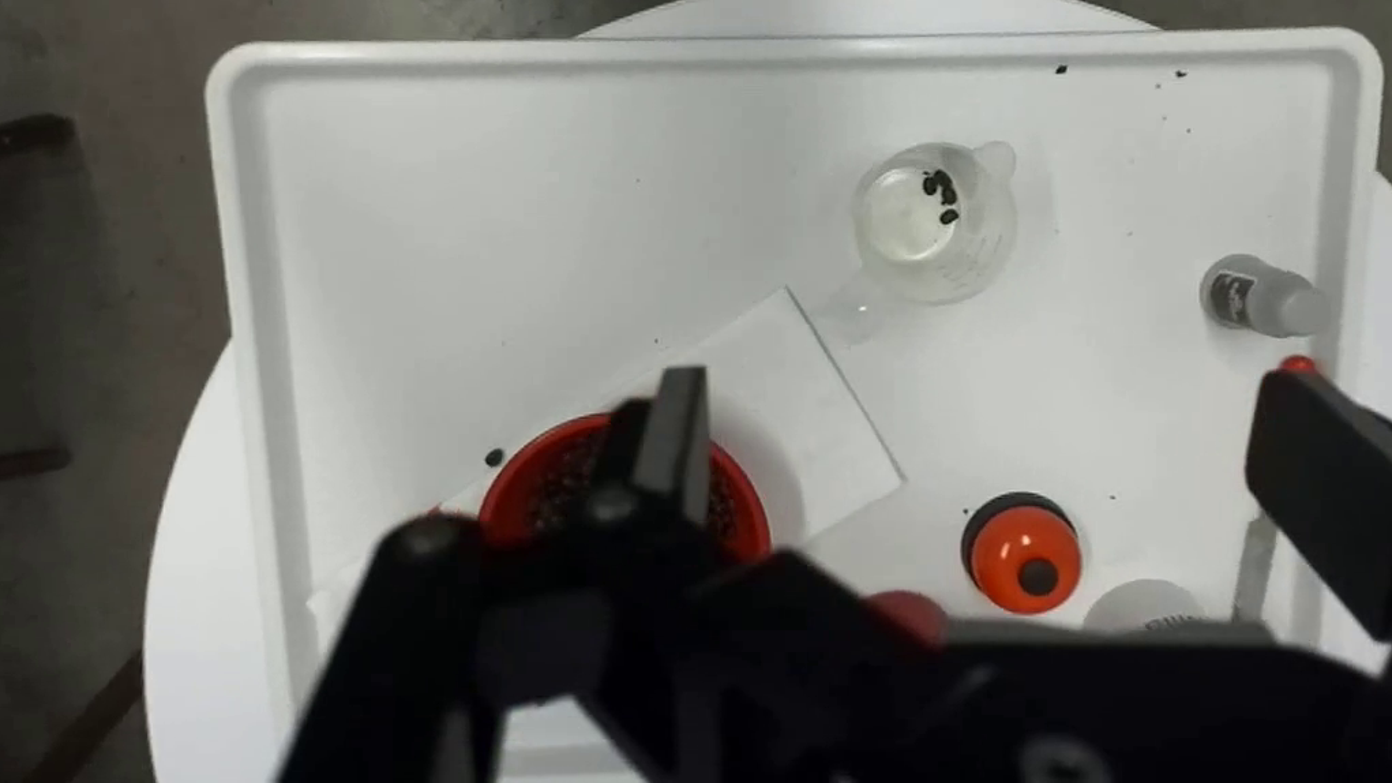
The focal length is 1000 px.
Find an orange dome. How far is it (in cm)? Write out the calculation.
Location: (1019, 544)
Edge pixels: (961, 553), (1081, 553)
Size in the image = 1081 - 961 = 120 px
Actual size ≈ 7.2 cm
Depth = focal length × actual size / size in the image = 1000 × 7.2 / 120 = 60.0 cm
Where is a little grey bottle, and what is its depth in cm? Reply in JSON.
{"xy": [1256, 295], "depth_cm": 56.1}
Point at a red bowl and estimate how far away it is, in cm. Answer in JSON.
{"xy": [510, 491], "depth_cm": 57.8}
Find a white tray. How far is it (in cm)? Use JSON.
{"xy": [487, 212], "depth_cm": 59.7}
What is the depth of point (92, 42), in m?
1.32
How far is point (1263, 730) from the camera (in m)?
0.09
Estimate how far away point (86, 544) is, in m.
1.43
